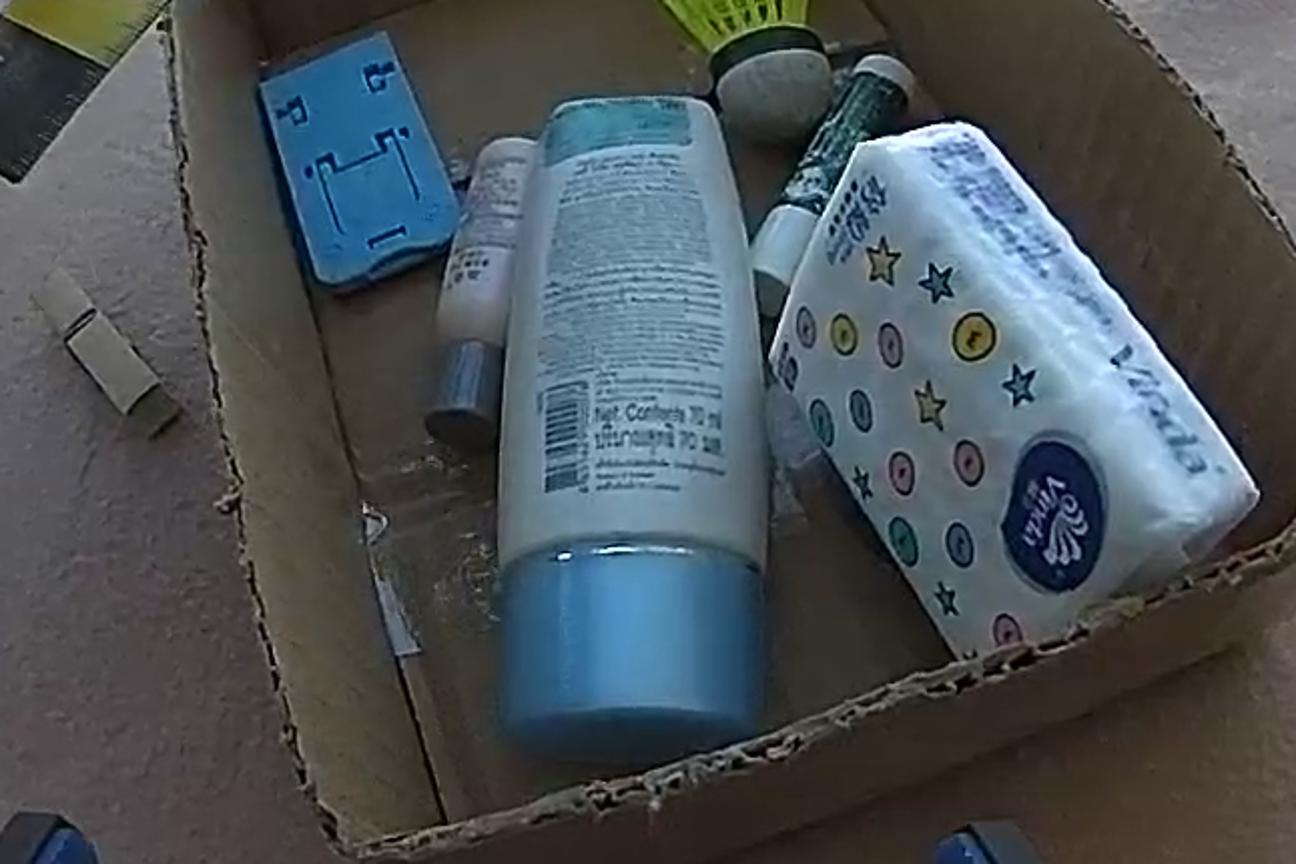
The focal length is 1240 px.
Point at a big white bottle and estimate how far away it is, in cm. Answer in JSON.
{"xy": [628, 415], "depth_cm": 20.9}
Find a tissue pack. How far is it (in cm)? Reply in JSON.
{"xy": [1020, 442], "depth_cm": 15.5}
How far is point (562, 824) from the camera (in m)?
0.154
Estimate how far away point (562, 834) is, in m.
0.158
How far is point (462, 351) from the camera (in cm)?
24.6
